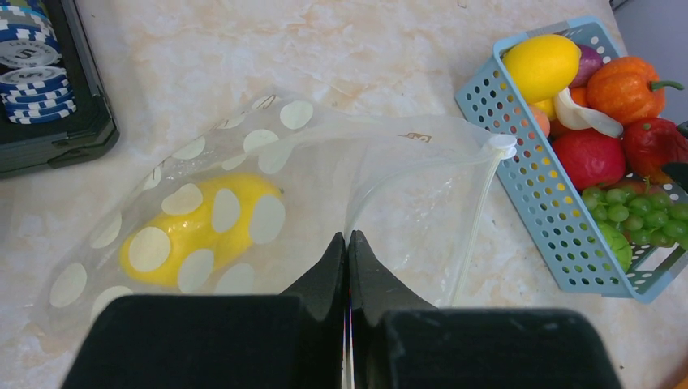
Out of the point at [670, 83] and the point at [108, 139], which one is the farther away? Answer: The point at [670, 83]
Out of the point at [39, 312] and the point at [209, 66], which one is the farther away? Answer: The point at [209, 66]
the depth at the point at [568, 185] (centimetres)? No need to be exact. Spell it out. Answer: Thirty-four centimetres
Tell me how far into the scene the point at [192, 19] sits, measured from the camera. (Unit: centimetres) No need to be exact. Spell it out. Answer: Thirty-four centimetres
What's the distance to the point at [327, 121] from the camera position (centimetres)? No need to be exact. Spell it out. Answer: Thirty-six centimetres
